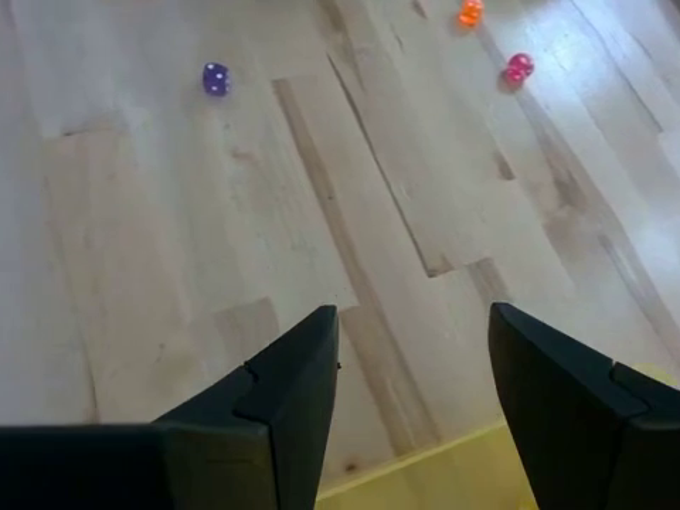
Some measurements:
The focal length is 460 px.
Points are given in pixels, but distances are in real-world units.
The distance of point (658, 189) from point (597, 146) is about 2.1 inches.
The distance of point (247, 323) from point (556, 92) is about 10.9 inches.
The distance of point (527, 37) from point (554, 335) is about 13.4 inches.
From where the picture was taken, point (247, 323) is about 9.5 inches away.
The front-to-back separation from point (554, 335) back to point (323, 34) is 9.2 inches.
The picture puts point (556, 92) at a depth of 13.1 inches.
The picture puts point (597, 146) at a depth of 12.6 inches.
